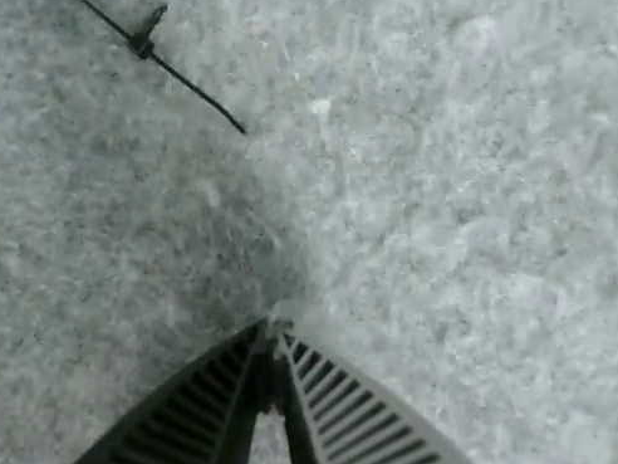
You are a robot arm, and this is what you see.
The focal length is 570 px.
Looking at this photo, what's the depth of pixel (474, 377)? -> 5 inches
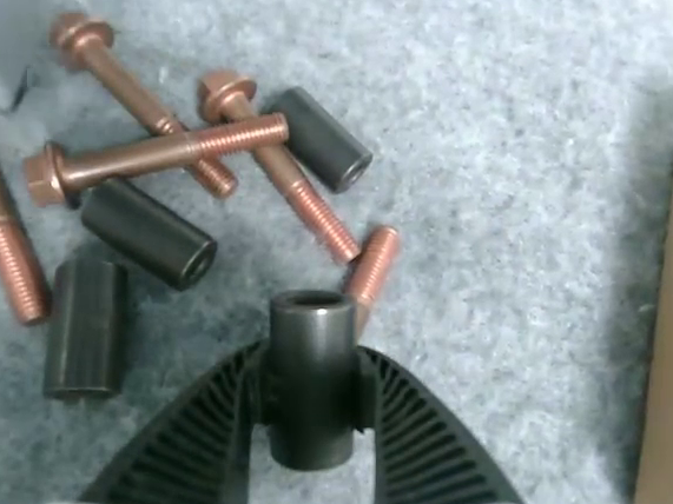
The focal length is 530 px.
Looking at this photo, what's the depth of pixel (462, 445)? -> 4 inches
